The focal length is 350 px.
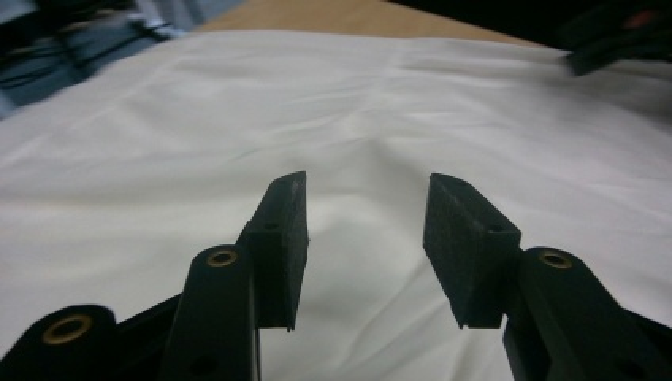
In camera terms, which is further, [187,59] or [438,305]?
[187,59]

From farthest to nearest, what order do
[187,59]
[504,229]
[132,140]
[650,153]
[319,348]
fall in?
[187,59] > [132,140] > [650,153] > [319,348] > [504,229]

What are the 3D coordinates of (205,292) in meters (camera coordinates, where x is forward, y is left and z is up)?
(0.062, 0.024, -0.019)

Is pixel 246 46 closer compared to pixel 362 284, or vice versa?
pixel 362 284

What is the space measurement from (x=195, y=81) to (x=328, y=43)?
0.169 metres

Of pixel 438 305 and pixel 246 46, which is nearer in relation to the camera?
pixel 438 305

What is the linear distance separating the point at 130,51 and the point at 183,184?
5.377ft

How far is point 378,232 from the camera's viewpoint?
26.4cm

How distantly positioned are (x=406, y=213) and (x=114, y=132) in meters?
0.306

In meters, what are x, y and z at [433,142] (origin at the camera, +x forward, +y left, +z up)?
(0.318, -0.090, 0.045)

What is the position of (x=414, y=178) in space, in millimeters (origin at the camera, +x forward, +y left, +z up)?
(293, -66, 10)

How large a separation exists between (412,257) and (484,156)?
121mm

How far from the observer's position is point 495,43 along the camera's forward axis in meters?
0.413

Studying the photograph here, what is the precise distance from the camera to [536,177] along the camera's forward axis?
28.2 centimetres

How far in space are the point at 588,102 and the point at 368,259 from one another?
0.896 ft

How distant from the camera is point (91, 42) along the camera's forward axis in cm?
166.1

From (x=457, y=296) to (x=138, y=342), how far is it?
0.228 feet

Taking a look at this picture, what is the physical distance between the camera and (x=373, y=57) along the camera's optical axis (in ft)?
1.345

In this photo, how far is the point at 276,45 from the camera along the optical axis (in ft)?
1.439

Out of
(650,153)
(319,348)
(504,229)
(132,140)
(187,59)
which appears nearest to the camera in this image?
(504,229)

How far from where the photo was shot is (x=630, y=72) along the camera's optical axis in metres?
0.352

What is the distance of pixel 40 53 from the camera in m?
1.697

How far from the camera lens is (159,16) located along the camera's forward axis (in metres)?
1.718
